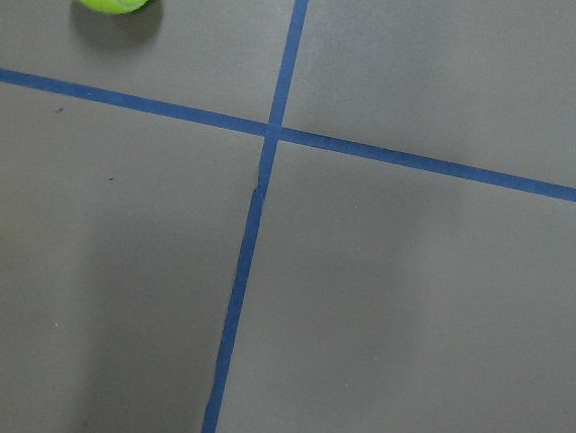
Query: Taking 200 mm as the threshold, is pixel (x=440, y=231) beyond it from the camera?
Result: Yes.
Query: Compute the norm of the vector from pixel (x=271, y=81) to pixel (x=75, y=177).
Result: Straight-line distance, pixel (x=271, y=81) to pixel (x=75, y=177): 163 mm.
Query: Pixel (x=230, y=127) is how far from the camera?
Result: Seen from the camera, pixel (x=230, y=127) lies at a depth of 355 mm.
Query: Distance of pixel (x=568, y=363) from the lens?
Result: The depth of pixel (x=568, y=363) is 343 mm.
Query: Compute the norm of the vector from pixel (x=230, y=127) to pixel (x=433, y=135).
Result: As the crow flies, pixel (x=230, y=127) to pixel (x=433, y=135) is 155 mm.
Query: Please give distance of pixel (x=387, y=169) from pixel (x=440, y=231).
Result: Taking depth into account, pixel (x=387, y=169) and pixel (x=440, y=231) are 62 mm apart.
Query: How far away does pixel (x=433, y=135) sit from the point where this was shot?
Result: In this image, the depth of pixel (x=433, y=135) is roughly 356 mm.
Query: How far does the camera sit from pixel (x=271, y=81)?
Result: The range from the camera to pixel (x=271, y=81) is 358 mm.
